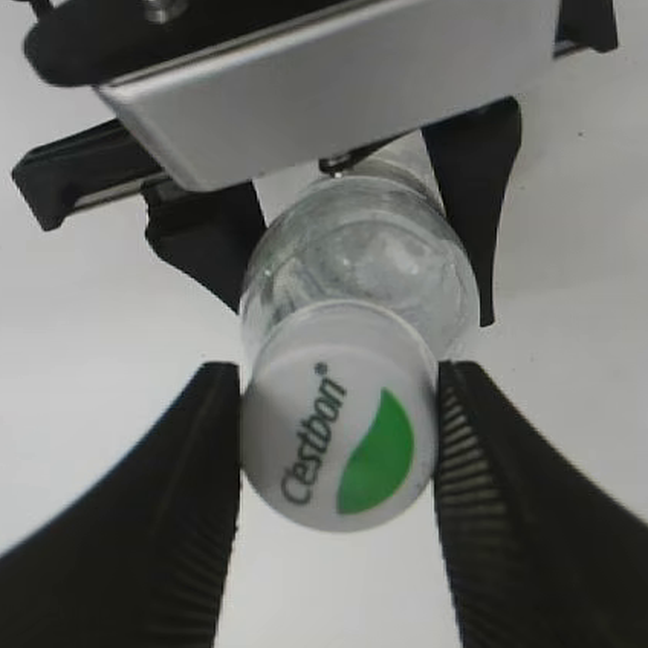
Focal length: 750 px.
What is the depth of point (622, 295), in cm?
31.1
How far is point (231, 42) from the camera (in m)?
0.106
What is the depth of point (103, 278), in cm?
30.7
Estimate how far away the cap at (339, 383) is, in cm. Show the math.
Real span ≈ 3.7 cm
Endpoints: (339, 301), (339, 531)
Span in the image = 531 - 301 = 230 px
Depth = focal length × real span / span in the image = 750 × 3.7 / 230 = 12.1 cm
